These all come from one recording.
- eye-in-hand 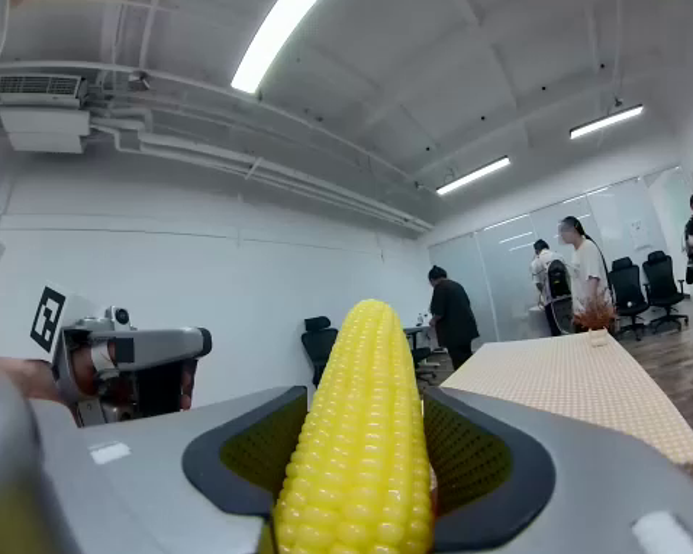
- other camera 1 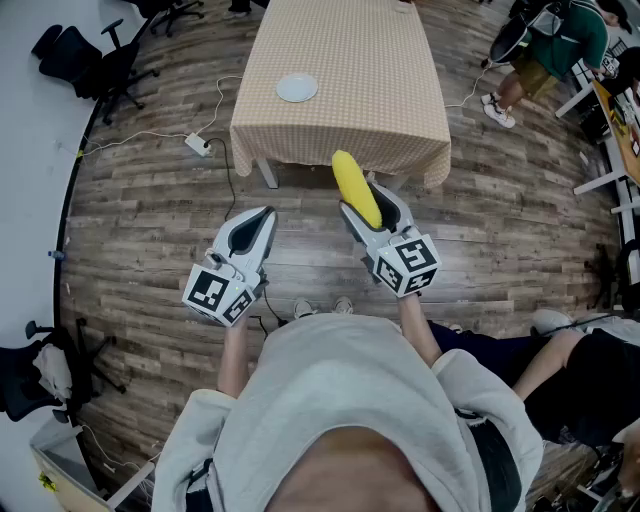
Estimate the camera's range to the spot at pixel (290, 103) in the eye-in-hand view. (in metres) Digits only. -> 2.30
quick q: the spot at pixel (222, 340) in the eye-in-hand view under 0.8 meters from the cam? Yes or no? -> no
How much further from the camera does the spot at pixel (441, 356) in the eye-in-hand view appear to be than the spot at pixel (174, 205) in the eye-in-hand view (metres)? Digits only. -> 2.11
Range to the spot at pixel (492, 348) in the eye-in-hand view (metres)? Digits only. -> 1.19
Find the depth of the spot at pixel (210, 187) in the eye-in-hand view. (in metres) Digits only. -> 2.19
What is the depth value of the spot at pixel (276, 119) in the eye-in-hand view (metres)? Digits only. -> 2.37
